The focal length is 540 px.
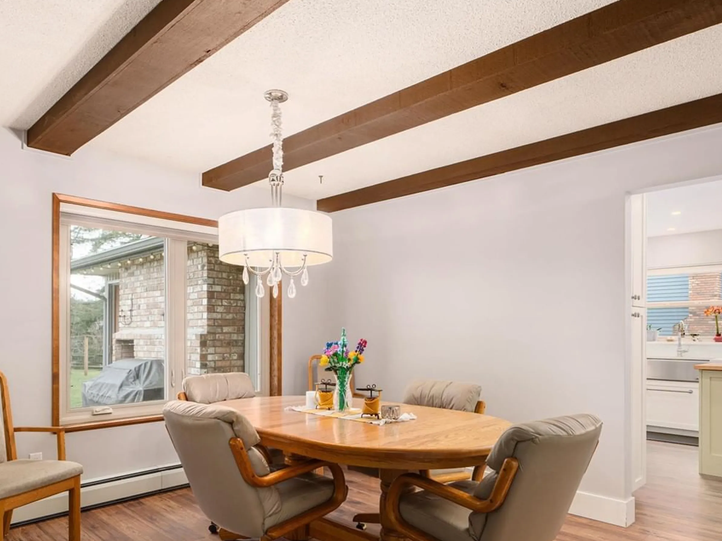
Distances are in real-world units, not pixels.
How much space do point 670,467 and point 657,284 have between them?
2.83 meters

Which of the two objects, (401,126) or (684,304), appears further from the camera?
(684,304)

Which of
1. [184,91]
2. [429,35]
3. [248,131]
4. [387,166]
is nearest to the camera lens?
[429,35]

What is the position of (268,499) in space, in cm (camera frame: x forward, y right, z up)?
(219, -39, -98)

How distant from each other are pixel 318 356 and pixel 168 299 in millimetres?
1558

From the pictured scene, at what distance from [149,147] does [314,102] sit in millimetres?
1407

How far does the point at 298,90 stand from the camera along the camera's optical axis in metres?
2.93

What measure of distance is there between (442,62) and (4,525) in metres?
3.16

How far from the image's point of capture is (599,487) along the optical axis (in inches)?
138

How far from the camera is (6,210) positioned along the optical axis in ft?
10.9

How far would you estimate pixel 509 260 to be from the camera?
13.6ft

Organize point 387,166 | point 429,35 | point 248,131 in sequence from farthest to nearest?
point 387,166 → point 248,131 → point 429,35

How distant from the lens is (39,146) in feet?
11.2

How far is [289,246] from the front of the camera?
2732 mm

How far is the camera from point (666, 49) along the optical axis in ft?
8.52

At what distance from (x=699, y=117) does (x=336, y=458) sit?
2760mm

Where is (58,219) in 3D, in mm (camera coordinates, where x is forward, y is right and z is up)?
(3520, -1995, 324)

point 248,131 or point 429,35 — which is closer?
point 429,35

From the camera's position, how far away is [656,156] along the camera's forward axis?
3527 millimetres

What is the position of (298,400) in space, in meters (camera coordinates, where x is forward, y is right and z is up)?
(3.63, -0.43, -0.90)

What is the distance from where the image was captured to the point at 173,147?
3.79 metres

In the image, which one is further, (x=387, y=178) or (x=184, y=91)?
(x=387, y=178)

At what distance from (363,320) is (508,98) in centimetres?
262
